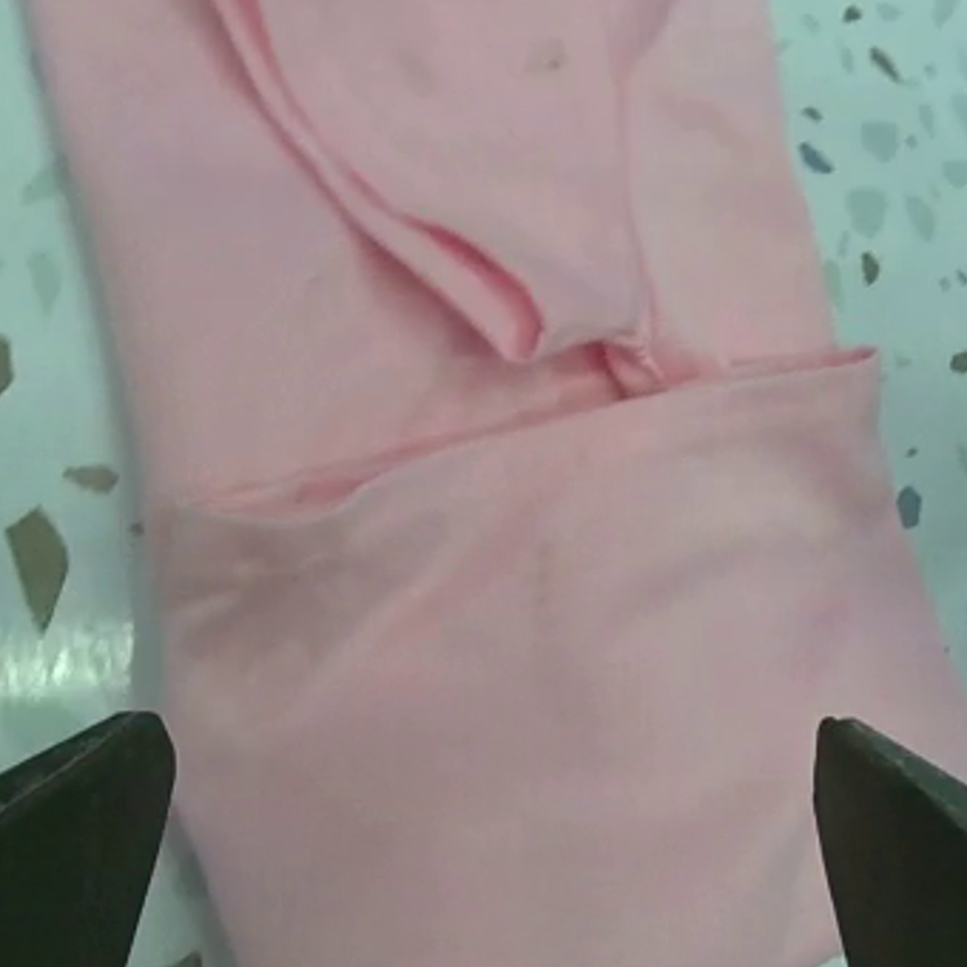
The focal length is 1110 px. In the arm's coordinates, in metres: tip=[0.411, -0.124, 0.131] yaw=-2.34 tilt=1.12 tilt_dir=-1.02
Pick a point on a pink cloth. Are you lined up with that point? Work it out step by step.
Pink cloth: pixel (536, 556)
Where the gripper would land if lowered straight down: (257, 768)
Offset right in the picture ≈ 0.070 m
Offset up in the picture ≈ 0.056 m
Picture right, in the arm's axes = (cos(yaw), sin(yaw)) = (cos(-2.34), sin(-2.34)) = (-0.696, -0.718)
Picture up, in the arm's axes = (-sin(yaw), cos(yaw)) = (0.718, -0.696)
Move = offset right × picture right + offset up × picture up = 0.070 × (-0.696, -0.718) + 0.056 × (0.718, -0.696) = (-0.009, -0.089) m
Target = tip + move = (0.411, -0.124) + (-0.009, -0.089) = (0.402, -0.213) m
Length of the move = √((-0.009)² + (-0.089)²) = 0.089 m
Lined up (within 0.02 m)? 0.089 ≥ 0.02, so no
